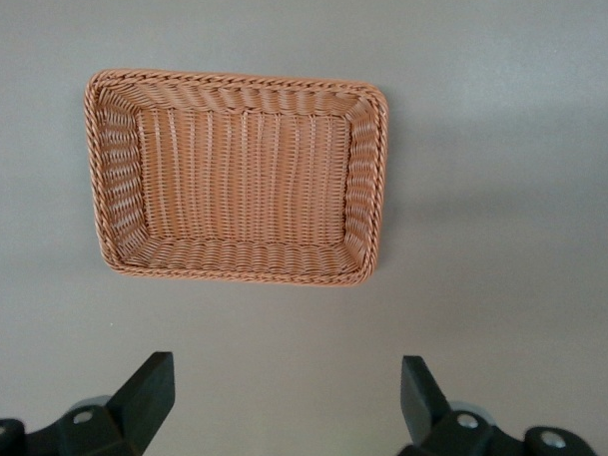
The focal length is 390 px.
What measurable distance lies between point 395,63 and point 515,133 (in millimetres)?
184

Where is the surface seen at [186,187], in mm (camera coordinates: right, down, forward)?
(-158, -55, 522)

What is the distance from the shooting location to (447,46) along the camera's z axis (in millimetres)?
478

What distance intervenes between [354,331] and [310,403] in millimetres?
143

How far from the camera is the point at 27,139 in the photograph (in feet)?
1.687

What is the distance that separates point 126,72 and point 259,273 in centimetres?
27.9

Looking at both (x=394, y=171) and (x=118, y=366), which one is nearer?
(x=394, y=171)

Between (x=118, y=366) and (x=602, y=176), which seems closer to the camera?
(x=602, y=176)

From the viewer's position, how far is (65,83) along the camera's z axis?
0.496 meters

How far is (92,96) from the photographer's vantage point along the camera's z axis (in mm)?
437

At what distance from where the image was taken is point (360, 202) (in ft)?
1.613

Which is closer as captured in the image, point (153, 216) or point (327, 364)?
point (153, 216)

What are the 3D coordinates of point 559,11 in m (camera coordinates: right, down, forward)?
(0.314, -0.266, 0.467)

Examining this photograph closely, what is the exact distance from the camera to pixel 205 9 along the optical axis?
0.473m

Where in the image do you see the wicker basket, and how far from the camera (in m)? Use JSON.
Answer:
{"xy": [234, 79], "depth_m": 0.435}

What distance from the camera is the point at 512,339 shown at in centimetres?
57.7

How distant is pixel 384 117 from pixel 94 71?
36.8 centimetres

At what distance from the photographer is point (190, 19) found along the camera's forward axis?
1.561 feet
